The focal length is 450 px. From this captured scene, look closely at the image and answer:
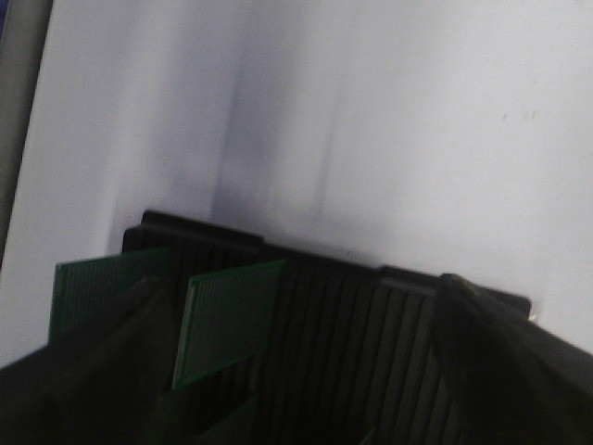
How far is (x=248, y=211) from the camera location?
0.325m

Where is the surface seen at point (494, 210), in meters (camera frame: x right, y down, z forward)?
(0.126, 0.006, 0.293)

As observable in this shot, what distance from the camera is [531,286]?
11.37 inches

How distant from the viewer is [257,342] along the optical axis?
278mm

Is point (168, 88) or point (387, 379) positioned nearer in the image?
point (387, 379)

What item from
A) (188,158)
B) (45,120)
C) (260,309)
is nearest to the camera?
(260,309)

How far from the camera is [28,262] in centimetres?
36.2

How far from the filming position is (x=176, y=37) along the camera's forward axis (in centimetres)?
33.8

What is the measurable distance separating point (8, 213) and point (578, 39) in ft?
1.400

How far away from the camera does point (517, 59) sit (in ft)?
0.957

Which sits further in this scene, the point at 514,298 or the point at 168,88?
the point at 168,88

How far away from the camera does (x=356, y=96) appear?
311mm

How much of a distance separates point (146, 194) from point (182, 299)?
89 mm

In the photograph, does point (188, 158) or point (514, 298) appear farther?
point (188, 158)

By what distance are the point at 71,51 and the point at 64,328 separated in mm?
218

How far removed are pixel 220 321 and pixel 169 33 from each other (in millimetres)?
217

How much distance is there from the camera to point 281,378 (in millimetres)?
290

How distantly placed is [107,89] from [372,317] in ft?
0.838

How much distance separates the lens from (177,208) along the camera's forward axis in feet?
1.102

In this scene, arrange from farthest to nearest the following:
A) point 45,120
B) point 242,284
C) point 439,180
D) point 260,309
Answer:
point 45,120 → point 439,180 → point 260,309 → point 242,284

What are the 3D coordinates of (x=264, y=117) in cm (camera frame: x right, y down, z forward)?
(-2.3, -6.0, 32.4)

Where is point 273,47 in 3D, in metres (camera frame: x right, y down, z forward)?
(-0.017, -0.109, 0.323)

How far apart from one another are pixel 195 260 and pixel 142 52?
0.164m
